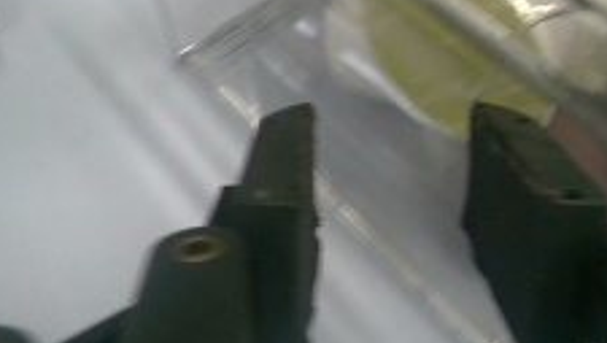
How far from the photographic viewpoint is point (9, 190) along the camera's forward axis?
0.192 meters

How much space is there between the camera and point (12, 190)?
0.192 m

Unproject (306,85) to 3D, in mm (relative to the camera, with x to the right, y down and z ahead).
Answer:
(1, -31, 207)

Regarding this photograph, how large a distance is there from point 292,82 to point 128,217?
0.071m

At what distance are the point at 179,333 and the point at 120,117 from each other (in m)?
0.156

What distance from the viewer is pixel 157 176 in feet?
0.635

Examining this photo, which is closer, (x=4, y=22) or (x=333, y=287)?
(x=333, y=287)

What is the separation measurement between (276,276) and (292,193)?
11 millimetres

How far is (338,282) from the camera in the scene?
0.177 meters

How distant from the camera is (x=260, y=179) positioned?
0.274ft

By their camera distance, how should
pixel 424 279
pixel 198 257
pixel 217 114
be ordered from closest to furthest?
pixel 198 257, pixel 424 279, pixel 217 114

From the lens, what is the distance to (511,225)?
0.082 meters

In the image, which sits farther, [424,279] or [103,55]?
[103,55]

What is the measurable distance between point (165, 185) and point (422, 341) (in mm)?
92

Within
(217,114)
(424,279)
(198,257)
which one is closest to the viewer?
(198,257)

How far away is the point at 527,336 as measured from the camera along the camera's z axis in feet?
0.259

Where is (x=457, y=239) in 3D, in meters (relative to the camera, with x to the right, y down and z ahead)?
(0.048, 0.021, 0.181)

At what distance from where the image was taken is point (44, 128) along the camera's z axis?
20.3 cm

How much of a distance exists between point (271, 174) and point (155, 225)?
11.1cm

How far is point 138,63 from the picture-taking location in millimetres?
214

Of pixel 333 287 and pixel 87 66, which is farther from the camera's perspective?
pixel 87 66

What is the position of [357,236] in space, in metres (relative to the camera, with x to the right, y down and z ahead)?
(0.017, 0.020, 0.183)

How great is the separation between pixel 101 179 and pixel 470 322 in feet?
0.403
